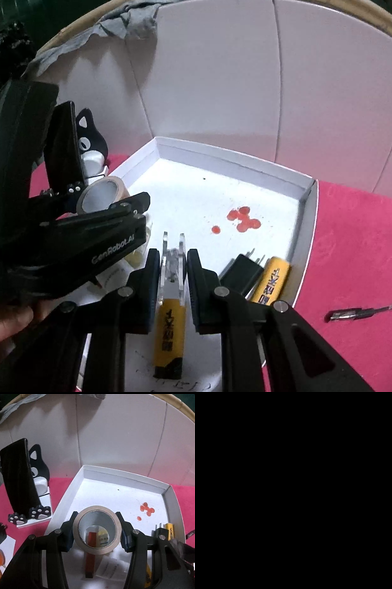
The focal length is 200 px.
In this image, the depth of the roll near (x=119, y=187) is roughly 6.3 in.
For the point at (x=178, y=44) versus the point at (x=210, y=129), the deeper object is the point at (x=210, y=129).
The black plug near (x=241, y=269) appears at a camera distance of 6.5 in.
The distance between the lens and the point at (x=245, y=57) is 7.1 in.
